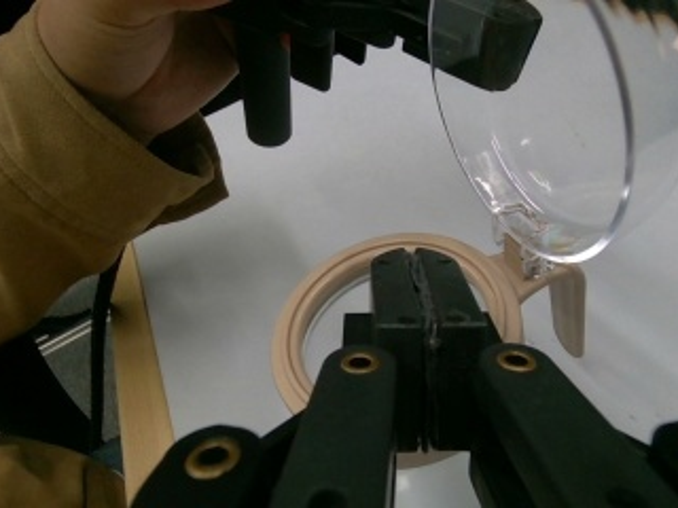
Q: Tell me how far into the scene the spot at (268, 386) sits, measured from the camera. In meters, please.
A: It's 0.254 meters away.
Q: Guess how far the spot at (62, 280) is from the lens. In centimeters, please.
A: I'd estimate 26.2 centimeters.
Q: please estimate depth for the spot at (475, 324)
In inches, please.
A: Approximately 2.9 inches.
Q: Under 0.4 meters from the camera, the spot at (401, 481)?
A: yes
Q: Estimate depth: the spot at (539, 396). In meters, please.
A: It's about 0.059 meters away.
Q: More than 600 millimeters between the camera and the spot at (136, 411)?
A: no
